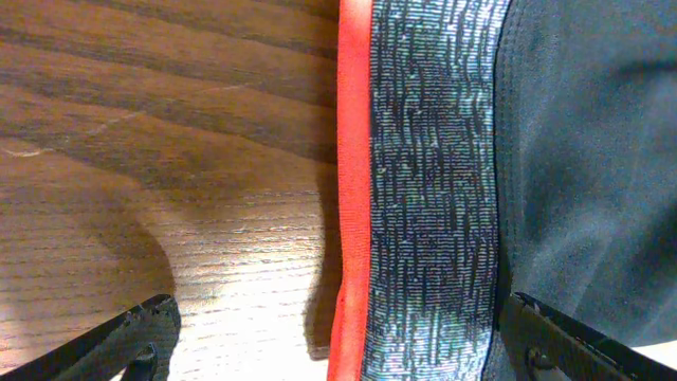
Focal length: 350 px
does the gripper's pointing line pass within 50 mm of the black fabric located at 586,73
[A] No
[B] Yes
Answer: A
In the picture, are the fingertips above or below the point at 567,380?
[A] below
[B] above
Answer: B
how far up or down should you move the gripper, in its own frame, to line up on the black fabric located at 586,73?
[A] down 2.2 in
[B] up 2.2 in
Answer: B
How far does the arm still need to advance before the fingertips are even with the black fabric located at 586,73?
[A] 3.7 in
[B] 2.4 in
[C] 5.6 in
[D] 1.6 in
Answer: B
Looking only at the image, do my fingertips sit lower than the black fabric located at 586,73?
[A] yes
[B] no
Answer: A
